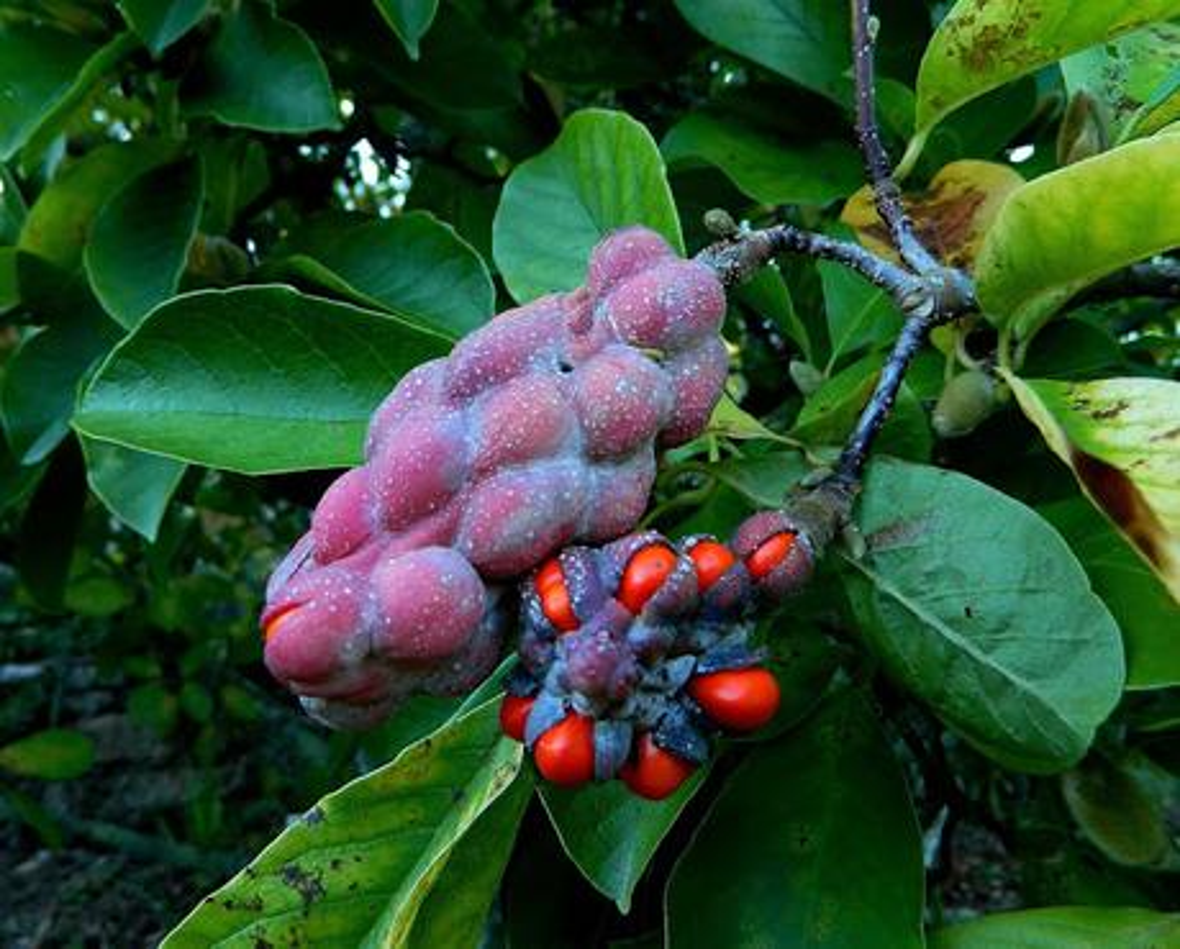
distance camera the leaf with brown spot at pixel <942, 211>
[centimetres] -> 35.8 centimetres
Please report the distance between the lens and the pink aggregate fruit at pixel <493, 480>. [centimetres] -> 27.8 centimetres
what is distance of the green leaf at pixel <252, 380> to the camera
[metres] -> 0.348 metres
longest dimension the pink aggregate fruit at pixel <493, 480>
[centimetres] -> 7.7 centimetres
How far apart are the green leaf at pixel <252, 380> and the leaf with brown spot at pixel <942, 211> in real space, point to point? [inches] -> 4.6 inches
